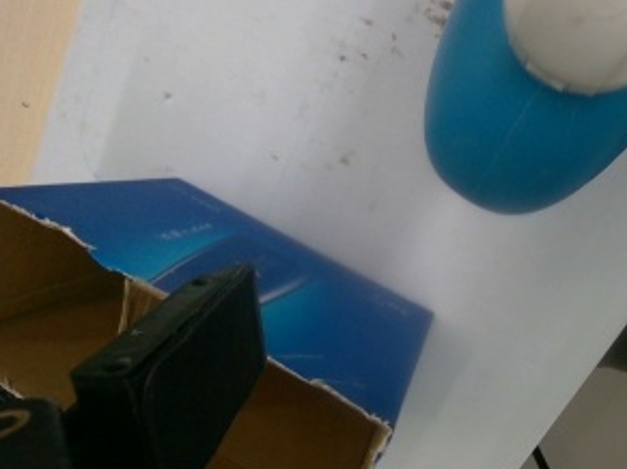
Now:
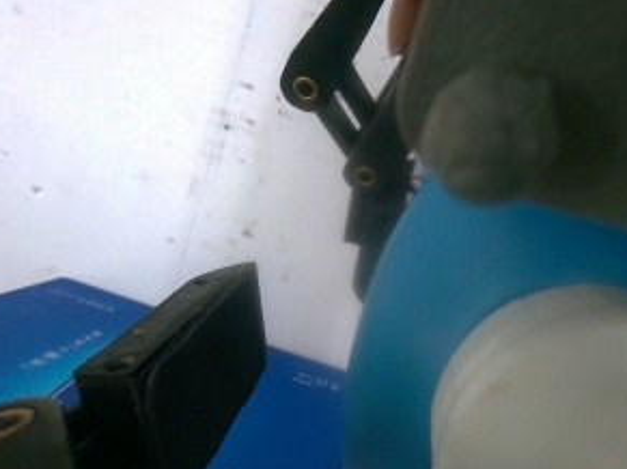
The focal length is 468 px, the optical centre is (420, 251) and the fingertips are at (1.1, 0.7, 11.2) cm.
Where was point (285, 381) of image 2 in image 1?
[362, 300]
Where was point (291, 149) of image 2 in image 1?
[397, 87]
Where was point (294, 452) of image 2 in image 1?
[369, 353]
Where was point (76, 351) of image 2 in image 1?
[192, 236]
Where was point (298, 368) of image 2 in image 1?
[374, 291]
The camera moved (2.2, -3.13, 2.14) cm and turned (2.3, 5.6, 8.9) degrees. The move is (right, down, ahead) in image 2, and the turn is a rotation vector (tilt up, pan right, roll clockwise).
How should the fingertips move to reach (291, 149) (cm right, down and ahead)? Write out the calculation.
Match in image 1: (397, 87)
Lens distortion: small
Corrected for the turn = (397, 87) rotated by (-2.3, -5.6, -8.9) degrees = (328, 115)
Disparity in x = 328 − 291 = 37 px
Pixels from centre = 328 − 420 = -92 px
Depth = (focal length × move right − pixels from centre × move ahead) ÷ disparity = (468 × 2.2 − (-92) × 2.14) ÷ 37 = (1029.6 − (-196.88)) ÷ 37 = 1226.48 ÷ 37 = 33.1 cm
Right of the camera = (x − centre x) × depth ÷ focal length = (291 − 420) × 33.1 ÷ 468 = -9.1 cm
Down from the camera = (y − centre y) × depth ÷ focal length = (149 − 251) × 33.1 ÷ 468 = -7.2 cm
Offset = (right, down, depth) − fingertips = (-9.1, -7.2, 33.1) − (1.1, 0.7, 11.2) = (-10.2, -7.9, 21.9) cm
Would closing now pinch that exact spot? no
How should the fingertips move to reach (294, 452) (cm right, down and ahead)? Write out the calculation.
Match in image 1: (369, 353)
Lens distortion: small
Corrected for the turn = (369, 353) rotated by (-2.3, -5.6, -8.9) degrees = (340, 385)
Disparity in y = 385 − 452 = -67 px
Pixels from centre = 385 − 251 = 134 px
Depth = (focal length × move down − pixels from centre × move ahead) ÷ disparity = (468 × (-3.13) − 134 × 2.14) ÷ (-67) = (-1464.84 − 286.76) ÷ (-67) = -1751.6 ÷ (-67) = 26.1 cm
Right of the camera = (x − centre x) × depth ÷ focal length = (294 − 420) × 26.1 ÷ 468 = -7.0 cm
Down from the camera = (y − centre y) × depth ÷ focal length = (452 − 251) × 26.1 ÷ 468 = 11.2 cm
Offset = (right, down, depth) − fingertips = (-7.0, 11.2, 26.1) − (1.1, 0.7, 11.2) = (-8.1, 10.5, 14.9) cm
Would closing now pinch that exact spot? no
